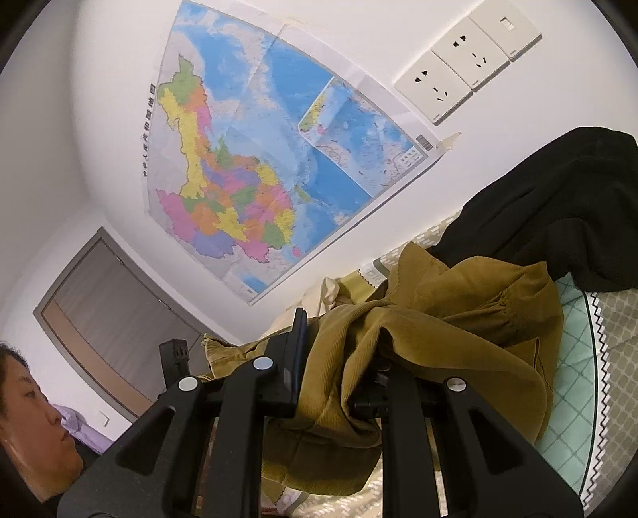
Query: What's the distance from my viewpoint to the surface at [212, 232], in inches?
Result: 30.0 inches
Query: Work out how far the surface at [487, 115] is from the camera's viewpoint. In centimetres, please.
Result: 24.9 centimetres
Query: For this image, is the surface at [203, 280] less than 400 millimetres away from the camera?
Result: no
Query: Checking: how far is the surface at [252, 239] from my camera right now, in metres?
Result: 0.700 metres
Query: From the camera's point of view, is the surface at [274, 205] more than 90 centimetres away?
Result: no
